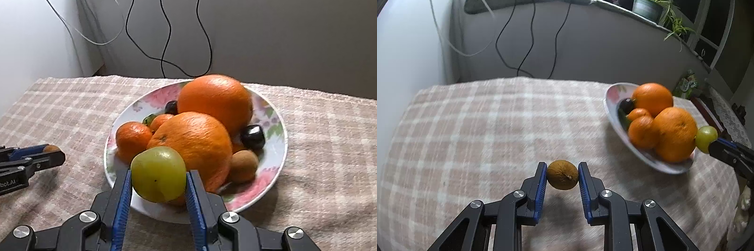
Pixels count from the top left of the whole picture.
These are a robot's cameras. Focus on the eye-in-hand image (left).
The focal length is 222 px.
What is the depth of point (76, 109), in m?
0.348
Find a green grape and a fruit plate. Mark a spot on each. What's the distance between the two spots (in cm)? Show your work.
Green grape: pixel (158, 174), depth ≈ 10.9 cm
Fruit plate: pixel (276, 143), depth ≈ 17.6 cm
Gap across the image ≈ 10.7 cm
Depth gap = 17.6 - 10.9 = 6.7 cm
Distance = √(gap across the image² + depth gap²) = √(10.7² + 6.7²) = 12.6 cm
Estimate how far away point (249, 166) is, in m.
0.161
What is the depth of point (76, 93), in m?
0.388
